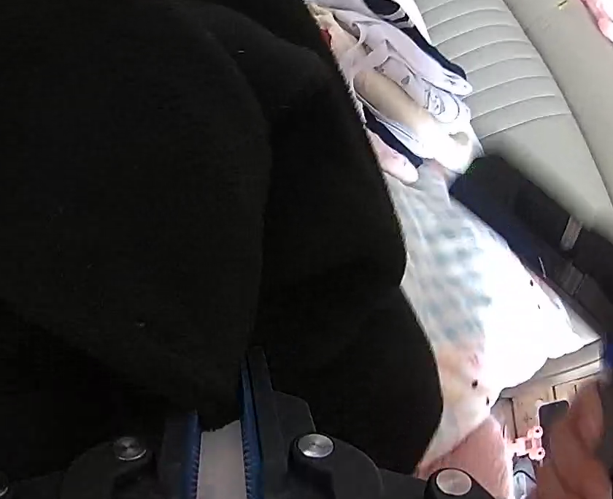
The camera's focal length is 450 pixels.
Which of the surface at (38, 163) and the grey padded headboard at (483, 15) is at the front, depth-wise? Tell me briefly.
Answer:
That would be the surface at (38, 163).
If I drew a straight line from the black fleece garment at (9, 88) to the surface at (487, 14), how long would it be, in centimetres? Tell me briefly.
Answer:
The distance is about 123.7 cm.
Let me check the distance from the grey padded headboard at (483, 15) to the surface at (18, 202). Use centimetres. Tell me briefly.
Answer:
About 123.9 cm apart.
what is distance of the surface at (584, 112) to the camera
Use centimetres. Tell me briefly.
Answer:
Around 95.9 cm.
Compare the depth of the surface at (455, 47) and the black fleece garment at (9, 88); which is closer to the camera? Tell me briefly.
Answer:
It looks like the black fleece garment at (9, 88) is nearer.
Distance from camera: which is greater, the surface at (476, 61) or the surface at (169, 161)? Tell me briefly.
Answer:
The surface at (476, 61) is more distant.
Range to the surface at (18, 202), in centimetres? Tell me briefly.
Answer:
Somewhere near 7.4 cm.
